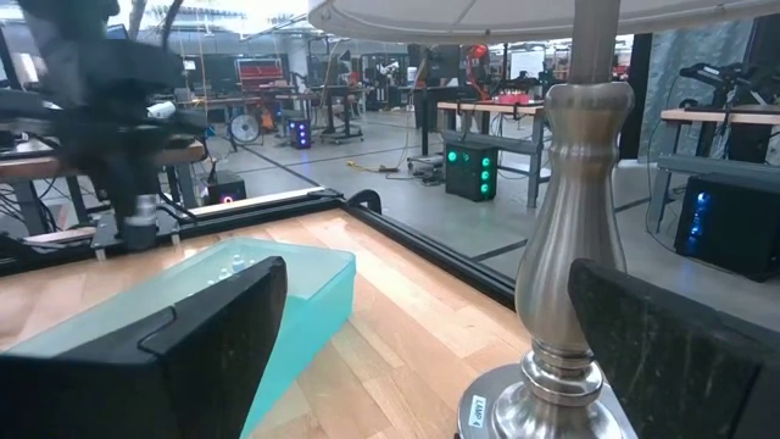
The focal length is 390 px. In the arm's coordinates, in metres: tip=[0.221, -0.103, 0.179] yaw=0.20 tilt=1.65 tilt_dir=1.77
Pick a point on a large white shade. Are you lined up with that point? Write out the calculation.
Large white shade: at (385, 20)
Going straight down, the gripper lands: below the image
Error right in the image: about -0.011 m
Error up in the image: about 0.163 m
Image right, in the arm's axes = (cos(yaw), sin(yaw)) = (cos(0.20), sin(0.20)) = (0.980, 0.199)
Image up, in the arm's axes = (-sin(yaw), cos(yaw)) = (-0.199, 0.980)
Move = error right * image right + error up * image up = -0.011 * (0.980, 0.199) + 0.163 * (-0.199, 0.980) = (-0.043, 0.158) m
Goal = tip + move = (0.221, -0.103) + (-0.043, 0.158) = (0.178, 0.055) m
Length of the move = sqrt((-0.043)^2 + 0.158^2) = 0.164 m
Lined up (within 0.02 m)? 0.164 >= 0.02, so no
